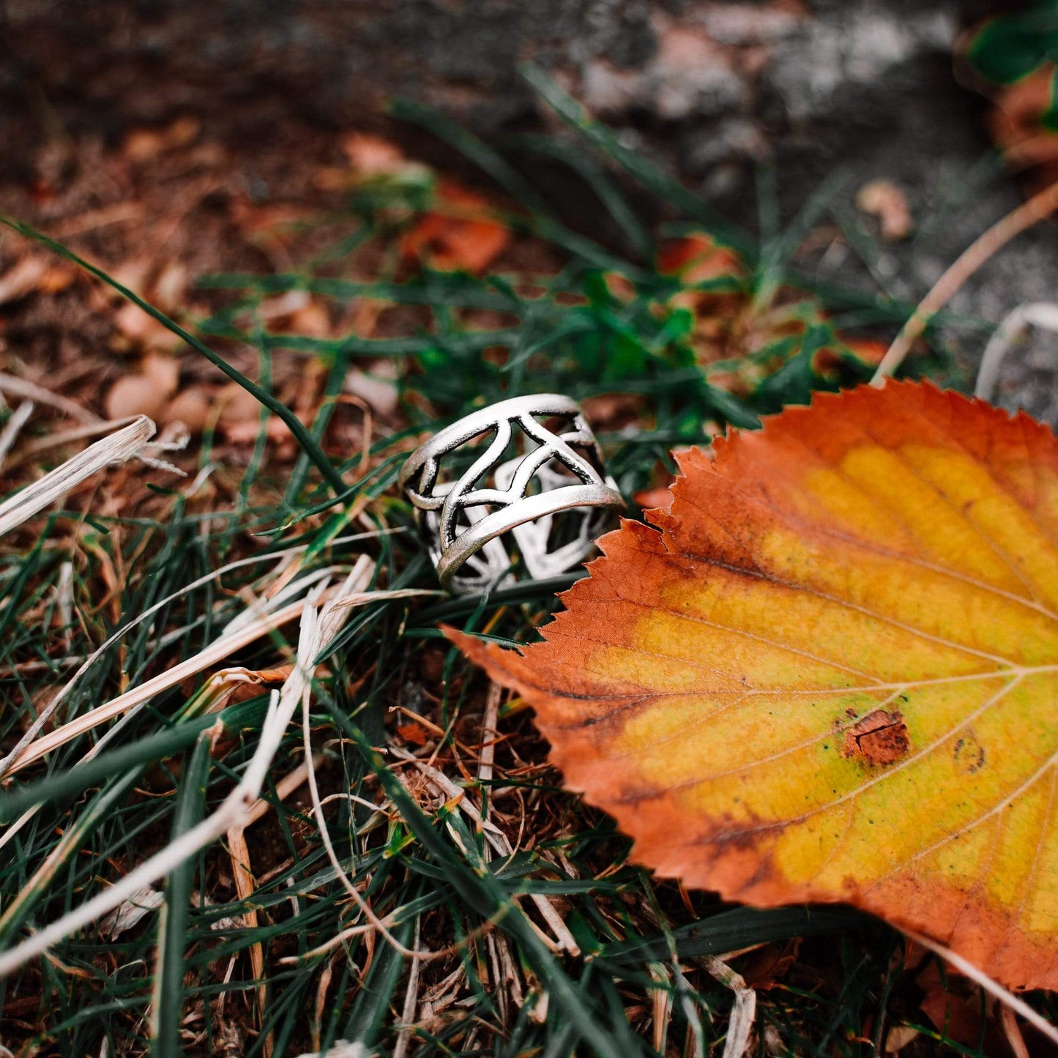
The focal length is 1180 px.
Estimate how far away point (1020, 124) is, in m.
0.172
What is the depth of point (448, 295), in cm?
16.2
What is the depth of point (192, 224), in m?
0.169
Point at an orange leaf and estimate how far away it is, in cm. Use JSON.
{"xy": [456, 233], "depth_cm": 17.2}
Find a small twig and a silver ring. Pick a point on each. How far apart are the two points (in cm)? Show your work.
Small twig: pixel (489, 734), depth ≈ 12.0 cm
Silver ring: pixel (511, 491), depth ≈ 11.9 cm
Gap across the image ≈ 2.5 cm
Depth gap = 12.0 − 11.9 = 0.1 cm
Straight-line distance = √(gap across the image² + depth gap²) = √(2.5² + 0.1²) = 2.5 cm
